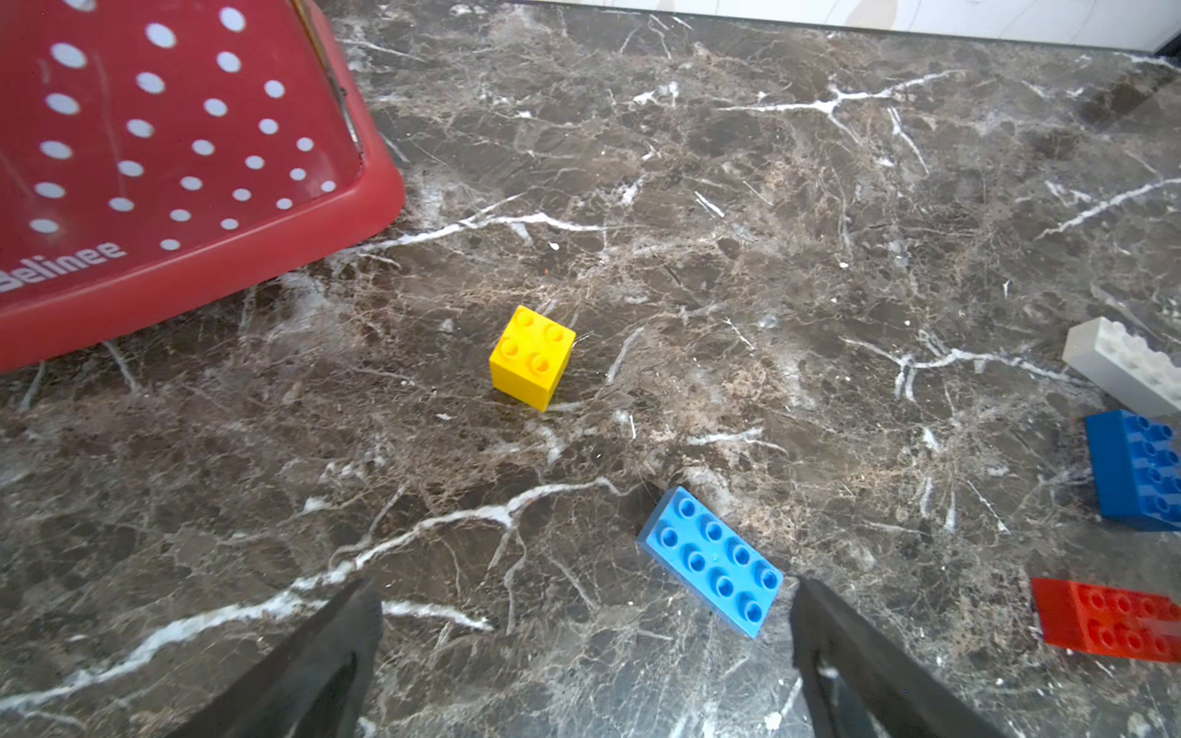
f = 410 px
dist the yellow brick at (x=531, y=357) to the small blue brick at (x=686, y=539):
11 centimeters
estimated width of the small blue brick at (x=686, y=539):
3 centimeters
